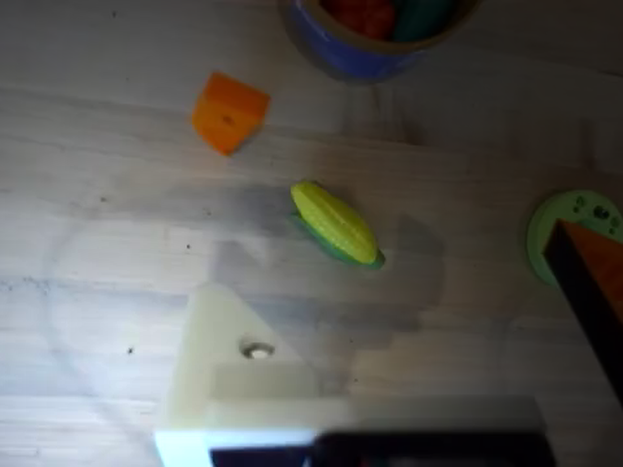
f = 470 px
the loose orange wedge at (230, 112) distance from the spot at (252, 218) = 10.2 centimetres.
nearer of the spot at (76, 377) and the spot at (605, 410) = The spot at (76, 377).
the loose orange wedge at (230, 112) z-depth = 42.7 centimetres.
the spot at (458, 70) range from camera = 50.3 centimetres.
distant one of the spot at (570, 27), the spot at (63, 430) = The spot at (570, 27).
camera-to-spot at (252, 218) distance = 46.5 centimetres.
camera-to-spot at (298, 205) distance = 44.6 centimetres.
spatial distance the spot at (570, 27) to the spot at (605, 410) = 42.7 centimetres.
